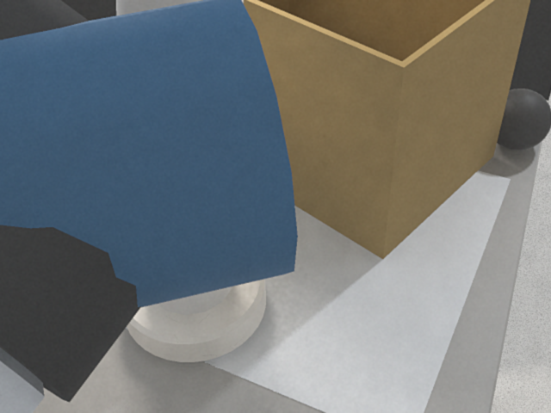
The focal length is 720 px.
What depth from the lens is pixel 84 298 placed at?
8.19 inches

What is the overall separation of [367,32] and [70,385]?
26.64 inches

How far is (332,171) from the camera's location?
67.9 cm

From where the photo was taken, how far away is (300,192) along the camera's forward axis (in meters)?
0.736

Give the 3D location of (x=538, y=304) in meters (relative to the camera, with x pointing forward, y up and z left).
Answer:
(1.818, -0.243, -0.653)

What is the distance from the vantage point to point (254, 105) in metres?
0.210

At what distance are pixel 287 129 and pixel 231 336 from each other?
8.18 inches

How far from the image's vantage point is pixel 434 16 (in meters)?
0.746

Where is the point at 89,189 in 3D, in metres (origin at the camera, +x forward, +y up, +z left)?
(0.203, 0.005, 0.053)

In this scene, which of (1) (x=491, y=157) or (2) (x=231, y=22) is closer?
(2) (x=231, y=22)

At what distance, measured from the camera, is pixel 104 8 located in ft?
4.326

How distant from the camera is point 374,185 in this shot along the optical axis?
647 mm

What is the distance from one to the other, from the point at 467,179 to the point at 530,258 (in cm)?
125.3

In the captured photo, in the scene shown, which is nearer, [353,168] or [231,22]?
[231,22]

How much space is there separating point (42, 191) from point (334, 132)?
0.465 meters

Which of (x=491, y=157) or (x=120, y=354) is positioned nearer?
(x=120, y=354)

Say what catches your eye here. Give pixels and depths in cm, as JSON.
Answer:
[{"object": "ball", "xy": [524, 120], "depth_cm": 76.1}]

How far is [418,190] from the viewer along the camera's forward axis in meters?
0.686
